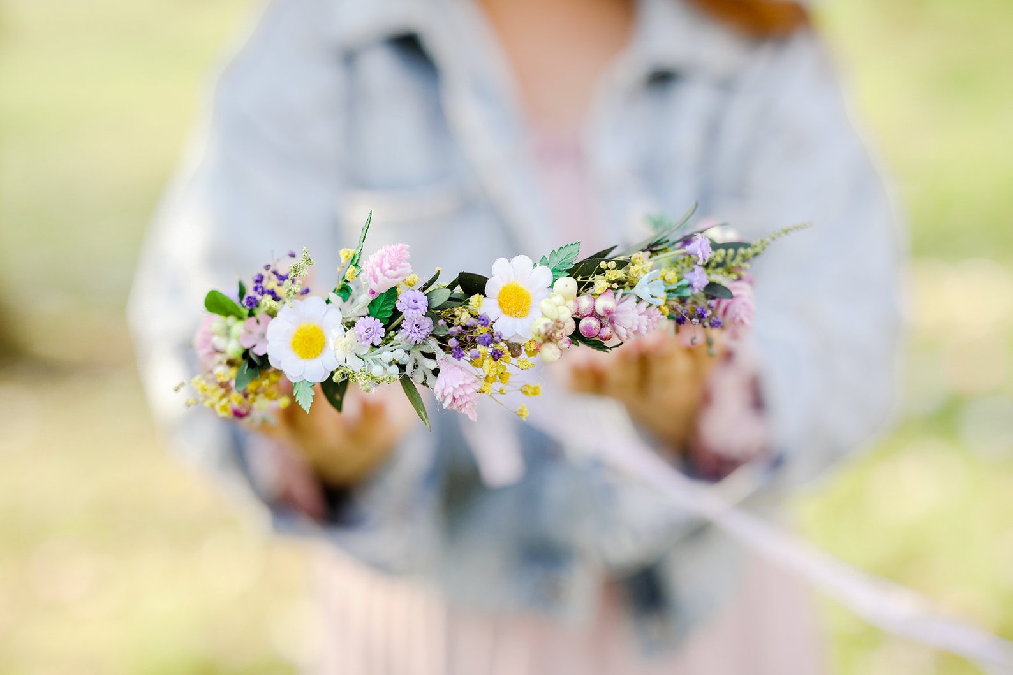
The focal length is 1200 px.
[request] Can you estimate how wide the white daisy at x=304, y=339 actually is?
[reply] 1.1 inches
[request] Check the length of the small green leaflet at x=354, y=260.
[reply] I'd guess 1.2 inches.
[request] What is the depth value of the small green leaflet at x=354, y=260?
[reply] Maybe 15.0 inches.
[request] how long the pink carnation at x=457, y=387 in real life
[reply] 0.9 inches end to end.
